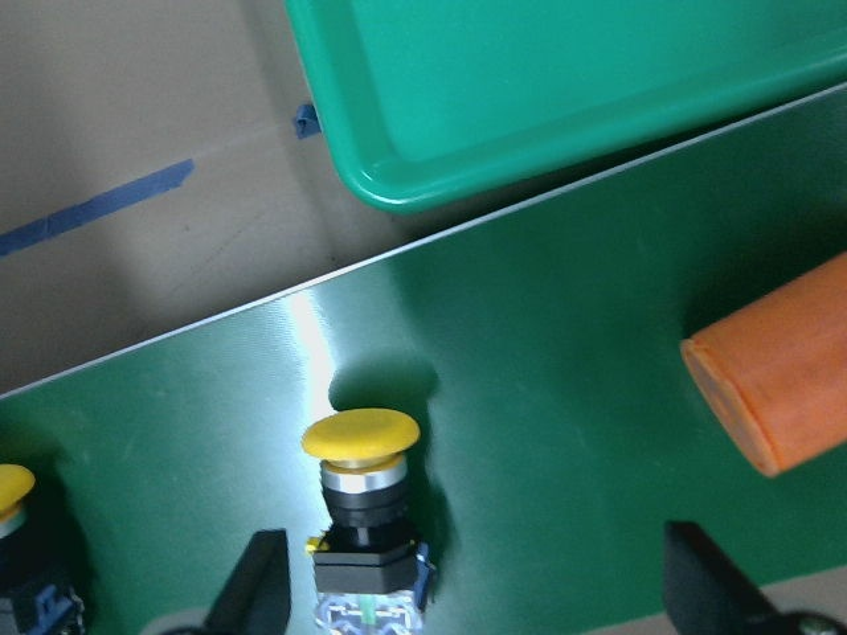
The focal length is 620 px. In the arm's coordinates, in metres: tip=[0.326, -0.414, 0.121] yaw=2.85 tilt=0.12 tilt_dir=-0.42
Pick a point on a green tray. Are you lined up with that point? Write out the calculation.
Green tray: pixel (447, 99)
Going straight down, the gripper lands at: (478, 468)
Gap right in the picture ≈ -0.014 m
Gap up in the picture ≈ 0.140 m
Picture right, in the arm's axes = (cos(yaw), sin(yaw)) = (cos(2.85), sin(2.85)) = (-0.958, 0.287)
Picture up, in the arm's axes = (-sin(yaw), cos(yaw)) = (-0.287, -0.958)
Move = gap right · picture right + gap up · picture up = -0.014 · (-0.958, 0.287) + 0.140 · (-0.287, -0.958) = (-0.027, -0.138) m
Target = tip + move = (0.326, -0.414) + (-0.027, -0.138) = (0.299, -0.552) m
Length of the move = √((-0.027)² + (-0.138)²) = 0.141 m
Lined up (within 0.02 m)? 0.141 ≥ 0.02, so no
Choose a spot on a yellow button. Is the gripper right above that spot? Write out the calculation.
Yellow button: pixel (365, 433)
Going straight down, the gripper lands at: (478, 468)
Gap right in the picture ≈ -0.035 m
Gap up in the picture ≈ 0.018 m
Picture right, in the arm's axes = (cos(yaw), sin(yaw)) = (cos(2.85), sin(2.85)) = (-0.958, 0.287)
Picture up, in the arm's axes = (-sin(yaw), cos(yaw)) = (-0.287, -0.958)
Move = gap right · picture right + gap up · picture up = -0.035 · (-0.958, 0.287) + 0.018 · (-0.287, -0.958) = (0.028, -0.027) m
Target = tip + move = (0.326, -0.414) + (0.028, -0.027) = (0.354, -0.441) m
Length of the move = √(0.028² + (-0.027)²) = 0.039 m
Lined up (within 0.02 m)? 0.039 ≥ 0.02, so no
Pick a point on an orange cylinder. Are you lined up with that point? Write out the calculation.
Orange cylinder: pixel (769, 364)
Going straight down, the gripper lands at: (478, 468)
Gap right in the picture ≈ 0.080 m
Gap up in the picture ≈ 0.042 m
Picture right, in the arm's axes = (cos(yaw), sin(yaw)) = (cos(2.85), sin(2.85)) = (-0.958, 0.287)
Picture up, in the arm's axes = (-sin(yaw), cos(yaw)) = (-0.287, -0.958)
Move = gap right · picture right + gap up · picture up = 0.080 · (-0.958, 0.287) + 0.042 · (-0.287, -0.958) = (-0.089, -0.017) m
Target = tip + move = (0.326, -0.414) + (-0.089, -0.017) = (0.237, -0.431) m
Length of the move = √((-0.089)² + (-0.017)²) = 0.091 m
Lined up (within 0.02 m)? 0.091 ≥ 0.02, so no
